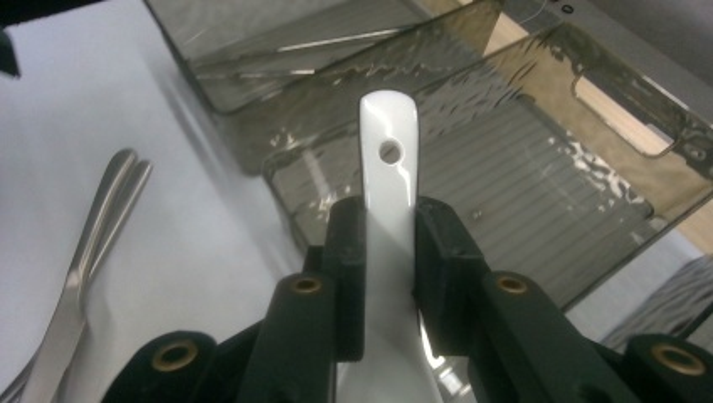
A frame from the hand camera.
Which one is more distant from the lens: the spot at x=382, y=81 or the white spoon at x=387, y=180?
spot at x=382, y=81

Is it the spot at x=666, y=286 or the spot at x=446, y=271 that's farther from the camera?
spot at x=666, y=286

Distance of the spot at x=138, y=192 from the lens in cm? No need to be exact. Digits only.
28

